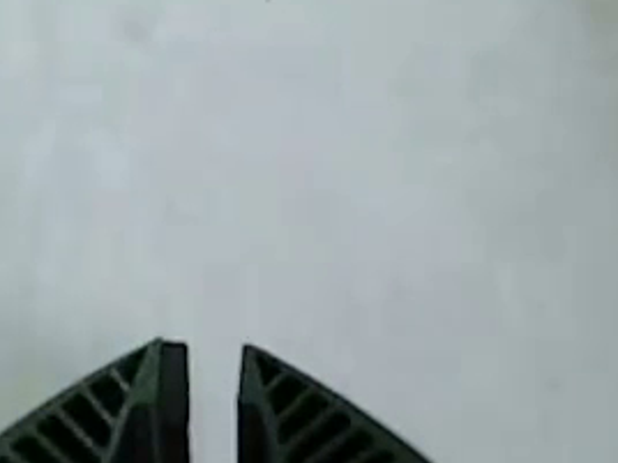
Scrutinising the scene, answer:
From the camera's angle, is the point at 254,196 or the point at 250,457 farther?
the point at 254,196

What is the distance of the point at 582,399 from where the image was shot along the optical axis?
0.549 ft

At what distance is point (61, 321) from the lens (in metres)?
0.19

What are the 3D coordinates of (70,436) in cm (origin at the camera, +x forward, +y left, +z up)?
(11.3, 2.6, -2.3)

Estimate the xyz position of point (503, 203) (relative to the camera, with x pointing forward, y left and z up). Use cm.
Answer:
(18.4, -3.4, 0.5)

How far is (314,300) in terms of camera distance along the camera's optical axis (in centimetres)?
18.2

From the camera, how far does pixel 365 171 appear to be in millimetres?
191

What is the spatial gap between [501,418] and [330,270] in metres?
0.04

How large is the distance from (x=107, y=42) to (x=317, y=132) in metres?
0.05

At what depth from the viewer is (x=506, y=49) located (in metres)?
0.20

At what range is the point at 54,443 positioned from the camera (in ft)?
0.37

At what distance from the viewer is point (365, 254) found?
7.26 inches

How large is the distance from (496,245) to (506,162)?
0.64 inches

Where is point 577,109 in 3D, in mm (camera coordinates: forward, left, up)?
(190, -48, 22)

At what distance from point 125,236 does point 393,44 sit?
0.208 feet

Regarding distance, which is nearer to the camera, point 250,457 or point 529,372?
point 250,457

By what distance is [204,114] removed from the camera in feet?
0.67

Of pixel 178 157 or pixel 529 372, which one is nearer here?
pixel 529 372

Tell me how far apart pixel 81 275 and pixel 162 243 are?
0.02m

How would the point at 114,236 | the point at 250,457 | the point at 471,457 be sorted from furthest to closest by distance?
the point at 114,236 → the point at 471,457 → the point at 250,457

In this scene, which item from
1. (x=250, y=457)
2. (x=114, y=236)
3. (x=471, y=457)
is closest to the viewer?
(x=250, y=457)

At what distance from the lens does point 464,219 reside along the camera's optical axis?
0.18 meters

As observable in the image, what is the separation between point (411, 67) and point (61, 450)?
113 mm
